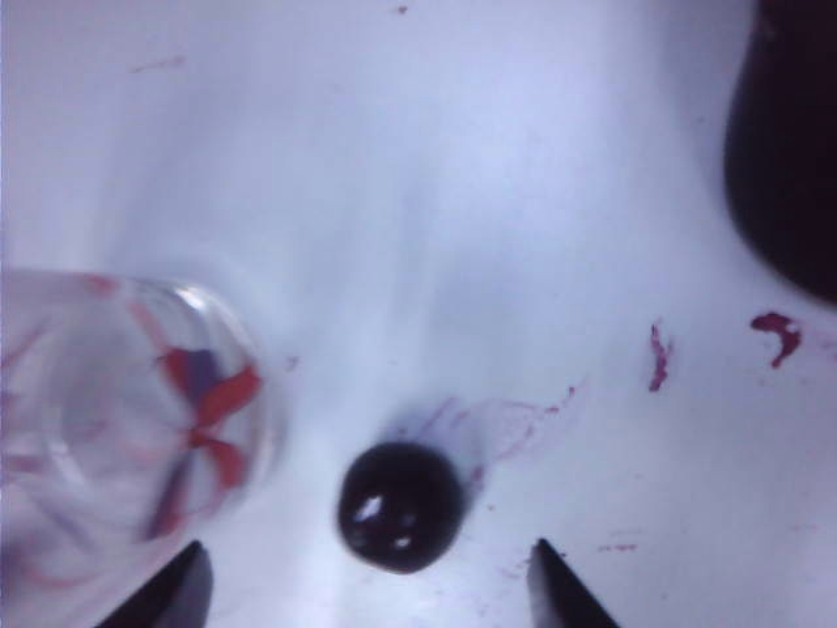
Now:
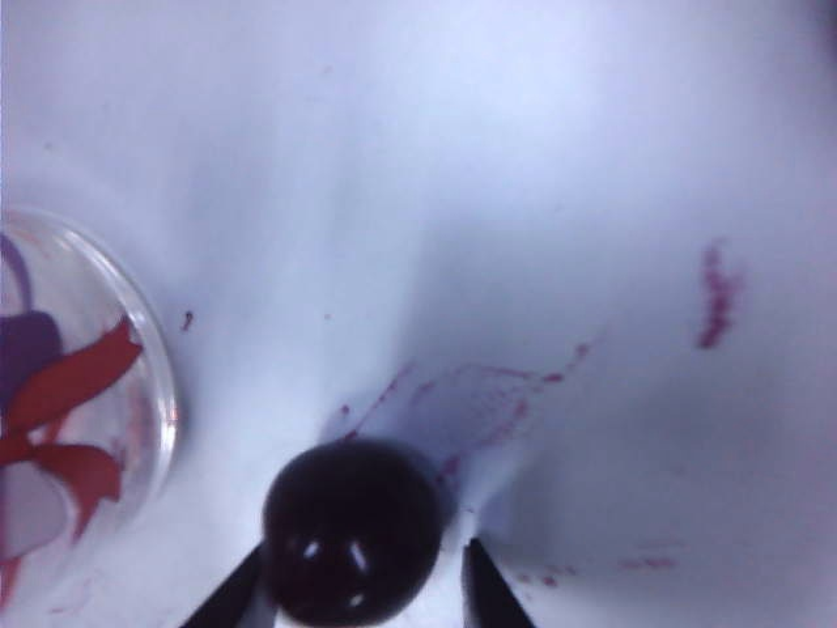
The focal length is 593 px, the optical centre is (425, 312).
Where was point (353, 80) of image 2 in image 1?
[423, 207]
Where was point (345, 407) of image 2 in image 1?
[402, 429]
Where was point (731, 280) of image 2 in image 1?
[666, 346]
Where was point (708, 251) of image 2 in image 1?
[653, 328]
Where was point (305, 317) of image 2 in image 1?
[378, 363]
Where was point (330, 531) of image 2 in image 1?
[400, 505]
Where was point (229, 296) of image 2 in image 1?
[324, 346]
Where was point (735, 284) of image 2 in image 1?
[669, 349]
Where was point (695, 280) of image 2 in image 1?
[645, 345]
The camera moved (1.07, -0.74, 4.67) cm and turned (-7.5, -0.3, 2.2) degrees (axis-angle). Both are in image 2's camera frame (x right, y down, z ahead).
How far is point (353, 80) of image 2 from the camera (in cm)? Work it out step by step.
Match in image 1: (423, 207)
Lens distortion: small
Corrected for the turn = (423, 207) rotated by (7.5, 0.3, -2.2) degrees = (420, 125)
Parallax in x = 420 - 353 = 67 px
Pixels from centre = 420 - 425 = -5 px
Depth = (focal length * move right - pixels from centre * move ahead) / parallax = (593 * 1.07 - (-5) * 4.67) / 67 = (634.51 - (-23.35)) / 67 = 657.86 / 67 = 9.8 cm
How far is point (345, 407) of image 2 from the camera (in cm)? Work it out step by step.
Match in image 1: (402, 429)
Lens distortion: small
Corrected for the turn = (402, 429) rotated by (7.5, 0.3, -2.2) degrees = (408, 351)
Parallax in x = 408 - 345 = 63 px
Pixels from centre = 408 - 425 = -17 px
Depth = (focal length * move right - pixels from centre * move ahead) / parallax = (593 * 1.07 - (-17) * 4.67) / 63 = (634.51 - (-79.39)) / 63 = 713.9 / 63 = 11.3 cm
